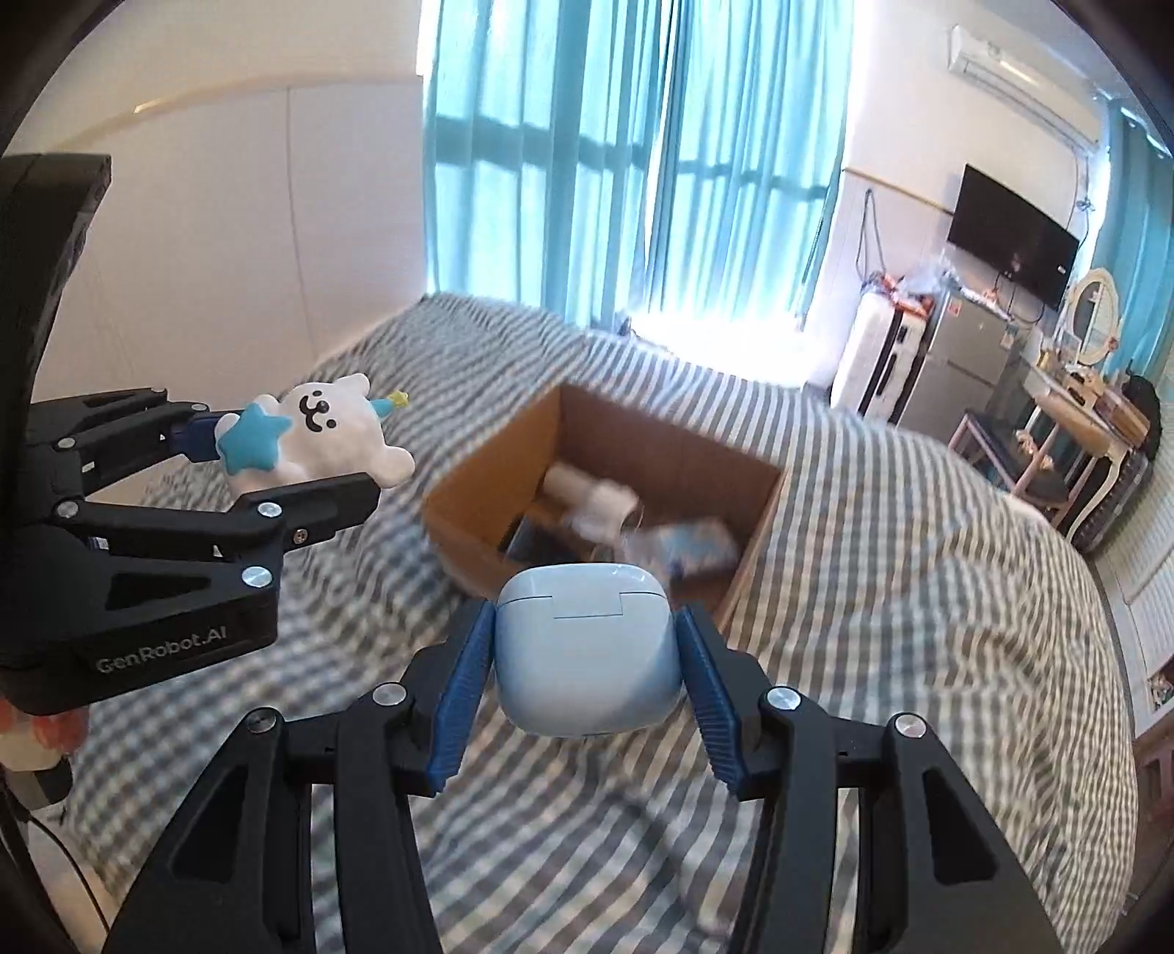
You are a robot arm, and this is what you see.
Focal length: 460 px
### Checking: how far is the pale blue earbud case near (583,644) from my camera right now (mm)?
105 mm

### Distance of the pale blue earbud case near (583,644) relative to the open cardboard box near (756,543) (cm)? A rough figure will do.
24 cm

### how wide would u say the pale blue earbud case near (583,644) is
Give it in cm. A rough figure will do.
5 cm

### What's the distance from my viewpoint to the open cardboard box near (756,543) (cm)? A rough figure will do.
31 cm

